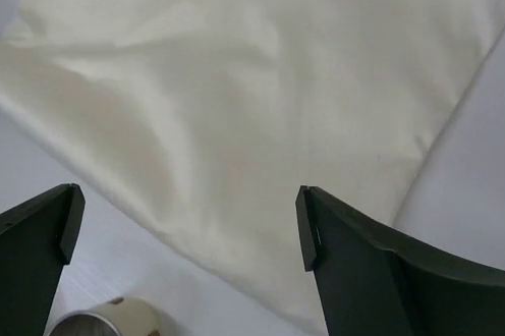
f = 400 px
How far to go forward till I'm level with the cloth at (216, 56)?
23.6 centimeters.
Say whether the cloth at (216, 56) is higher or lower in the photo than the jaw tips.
Higher.
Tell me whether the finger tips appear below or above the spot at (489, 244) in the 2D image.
Above.
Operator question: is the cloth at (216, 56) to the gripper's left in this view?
No.
